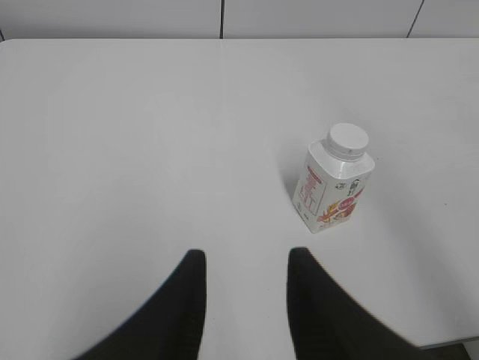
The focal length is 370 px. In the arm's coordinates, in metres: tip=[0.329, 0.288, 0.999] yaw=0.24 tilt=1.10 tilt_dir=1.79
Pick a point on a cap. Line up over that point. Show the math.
Cap: pixel (349, 139)
Where the gripper would land: below the picture
Gap right in the picture: about 0.105 m
Gap up in the picture: about 0.201 m
Picture right, in the arm's axes = (cos(yaw), sin(yaw)) = (cos(0.24), sin(0.24)) = (0.971, 0.238)
Picture up, in the arm's axes = (-sin(yaw), cos(yaw)) = (-0.238, 0.971)
Move = gap right * picture right + gap up * picture up = 0.105 * (0.971, 0.238) + 0.201 * (-0.238, 0.971) = (0.054, 0.220) m
Goal = tip + move = (0.329, 0.288) + (0.054, 0.220) = (0.383, 0.508) m
Length of the move = sqrt(0.054^2 + 0.220^2) = 0.227 m
Lined up already (within 0.02 m)? 0.227 >= 0.02, so no
